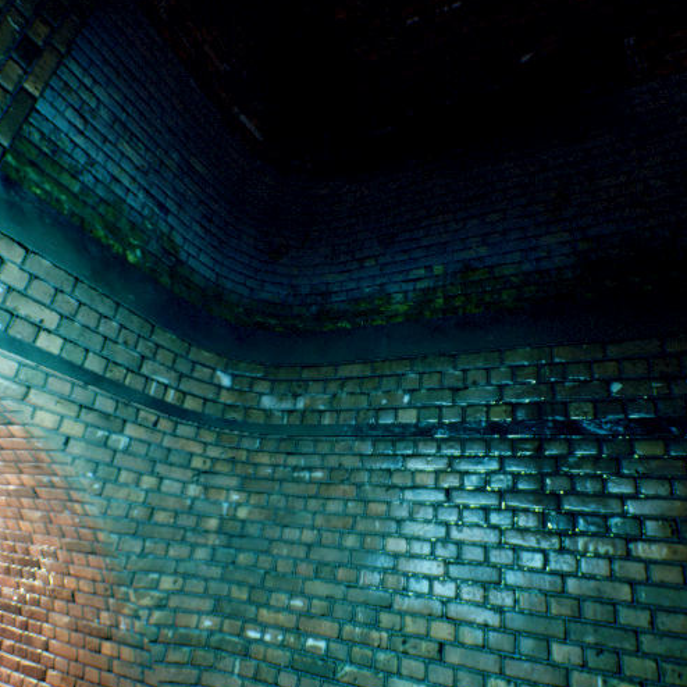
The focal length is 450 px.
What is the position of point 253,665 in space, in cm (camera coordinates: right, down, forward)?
(-51, 184, 246)

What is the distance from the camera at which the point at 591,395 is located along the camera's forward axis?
2290mm

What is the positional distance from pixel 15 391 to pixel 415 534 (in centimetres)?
217

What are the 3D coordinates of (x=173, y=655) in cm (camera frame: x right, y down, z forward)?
(-99, 183, 255)

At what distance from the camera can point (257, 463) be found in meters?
3.05

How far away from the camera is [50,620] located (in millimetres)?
3000

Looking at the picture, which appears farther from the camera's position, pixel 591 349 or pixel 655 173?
pixel 655 173

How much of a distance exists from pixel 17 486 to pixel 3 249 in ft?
4.90

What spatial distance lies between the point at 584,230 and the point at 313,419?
2137 mm

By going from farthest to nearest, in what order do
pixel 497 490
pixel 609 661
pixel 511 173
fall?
pixel 511 173
pixel 497 490
pixel 609 661

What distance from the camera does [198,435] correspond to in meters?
3.06

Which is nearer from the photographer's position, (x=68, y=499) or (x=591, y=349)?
(x=591, y=349)

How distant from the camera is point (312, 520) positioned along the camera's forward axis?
2712mm

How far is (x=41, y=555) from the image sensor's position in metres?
2.99

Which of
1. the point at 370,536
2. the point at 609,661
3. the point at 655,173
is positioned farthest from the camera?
the point at 655,173

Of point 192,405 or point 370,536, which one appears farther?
point 192,405

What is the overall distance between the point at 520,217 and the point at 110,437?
9.69 ft

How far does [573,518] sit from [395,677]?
1.19m

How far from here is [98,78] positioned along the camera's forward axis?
2.88m

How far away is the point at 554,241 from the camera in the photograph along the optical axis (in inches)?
111

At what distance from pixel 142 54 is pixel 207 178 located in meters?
0.83

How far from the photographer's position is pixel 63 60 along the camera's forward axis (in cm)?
270

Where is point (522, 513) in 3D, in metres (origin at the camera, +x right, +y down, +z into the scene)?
(0.92, 0.87, 2.18)
